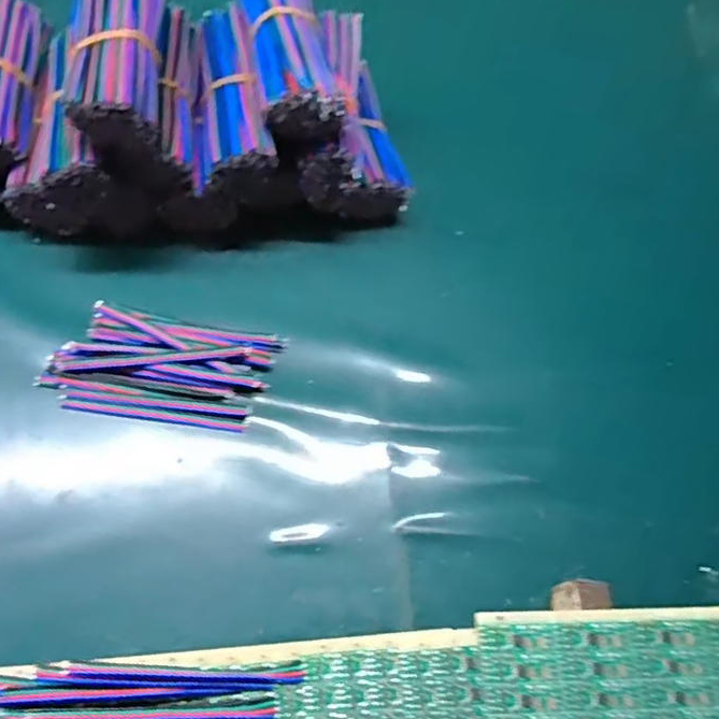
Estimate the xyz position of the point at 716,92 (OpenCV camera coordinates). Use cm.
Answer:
(31.2, -22.9, 66.3)

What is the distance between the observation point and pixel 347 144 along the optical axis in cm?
38.0

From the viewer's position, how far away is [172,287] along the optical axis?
1.294 ft

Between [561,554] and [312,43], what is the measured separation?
293mm

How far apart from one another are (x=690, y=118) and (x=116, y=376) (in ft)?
1.966

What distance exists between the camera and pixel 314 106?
1.162 ft

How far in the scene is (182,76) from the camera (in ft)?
1.255

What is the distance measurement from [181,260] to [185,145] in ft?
0.209

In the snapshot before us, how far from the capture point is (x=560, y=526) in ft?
1.184

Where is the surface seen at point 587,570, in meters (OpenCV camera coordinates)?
(0.118, 0.111, 0.350)

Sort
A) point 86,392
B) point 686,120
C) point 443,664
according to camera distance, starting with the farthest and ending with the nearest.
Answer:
point 686,120
point 86,392
point 443,664

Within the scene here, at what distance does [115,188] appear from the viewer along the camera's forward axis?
0.377 m

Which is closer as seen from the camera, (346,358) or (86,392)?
(86,392)

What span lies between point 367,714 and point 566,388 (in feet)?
0.724

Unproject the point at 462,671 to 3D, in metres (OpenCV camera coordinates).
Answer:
(0.043, 0.131, 0.270)

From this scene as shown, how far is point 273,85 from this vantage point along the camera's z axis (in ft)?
1.172

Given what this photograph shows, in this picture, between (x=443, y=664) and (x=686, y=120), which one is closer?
(x=443, y=664)

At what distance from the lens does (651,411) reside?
410 mm

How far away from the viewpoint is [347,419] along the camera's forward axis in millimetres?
365

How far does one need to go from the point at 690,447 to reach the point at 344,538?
0.692ft

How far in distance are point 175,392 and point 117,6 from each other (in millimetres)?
188

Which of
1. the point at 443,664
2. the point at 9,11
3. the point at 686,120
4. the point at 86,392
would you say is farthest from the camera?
the point at 686,120

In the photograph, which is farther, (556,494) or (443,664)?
(556,494)
